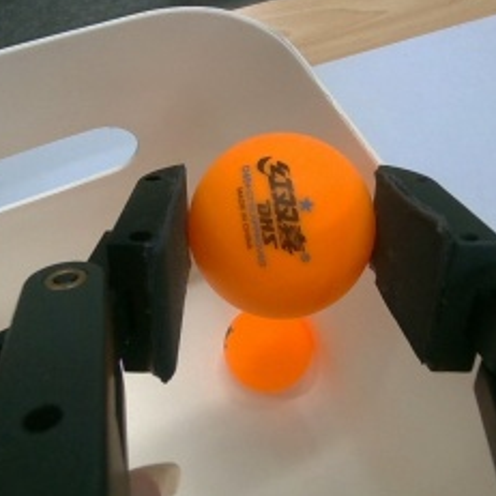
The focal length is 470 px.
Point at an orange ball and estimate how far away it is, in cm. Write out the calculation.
Position in the image: (269, 346)
Edge pixels: (223, 350), (311, 357)
Apparent size = √((311 − 223)² + (357 − 350)²) = 88 px
Actual size ≈ 4.1 cm
Depth = focal length × actual size / apparent size = 470 × 4.1 / 88 = 21.9 cm
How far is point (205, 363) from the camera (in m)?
0.234
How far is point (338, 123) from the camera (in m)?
0.113
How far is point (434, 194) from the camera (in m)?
0.095
